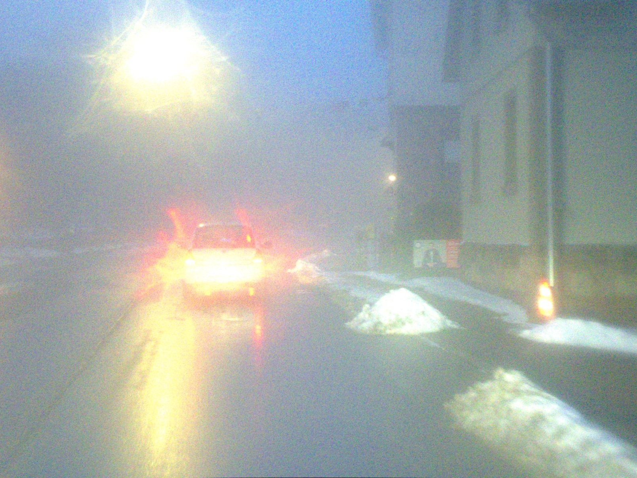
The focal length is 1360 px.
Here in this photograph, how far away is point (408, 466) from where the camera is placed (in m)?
8.39

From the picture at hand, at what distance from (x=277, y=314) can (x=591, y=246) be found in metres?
7.38

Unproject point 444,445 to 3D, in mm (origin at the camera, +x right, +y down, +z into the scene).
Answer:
(831, 1357, 9034)

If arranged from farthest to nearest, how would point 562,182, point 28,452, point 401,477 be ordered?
point 562,182 > point 28,452 > point 401,477

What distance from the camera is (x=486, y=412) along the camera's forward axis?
9.73 m

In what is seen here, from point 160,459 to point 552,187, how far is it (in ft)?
39.2

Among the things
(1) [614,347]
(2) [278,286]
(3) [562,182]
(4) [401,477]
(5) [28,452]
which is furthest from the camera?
(2) [278,286]

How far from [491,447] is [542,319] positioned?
8.69 meters

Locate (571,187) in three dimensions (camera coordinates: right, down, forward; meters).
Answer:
(3.58, -0.73, 19.38)

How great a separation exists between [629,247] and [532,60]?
3.34 m

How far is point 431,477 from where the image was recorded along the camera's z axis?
8.05 metres

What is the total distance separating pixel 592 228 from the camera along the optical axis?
19.4 metres

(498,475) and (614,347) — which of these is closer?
(498,475)

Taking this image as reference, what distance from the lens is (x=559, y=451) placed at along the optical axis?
8.10m

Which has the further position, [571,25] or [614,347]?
[571,25]

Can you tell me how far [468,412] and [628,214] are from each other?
991cm

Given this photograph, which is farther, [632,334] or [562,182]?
[562,182]

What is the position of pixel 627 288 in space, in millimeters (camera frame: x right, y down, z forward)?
(4401, 703, 19443)

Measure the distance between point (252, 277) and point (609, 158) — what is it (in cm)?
783

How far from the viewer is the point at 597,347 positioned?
17030 millimetres

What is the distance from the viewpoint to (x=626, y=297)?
63.6 ft

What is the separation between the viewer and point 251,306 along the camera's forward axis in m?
24.9

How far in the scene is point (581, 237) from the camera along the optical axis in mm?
19475
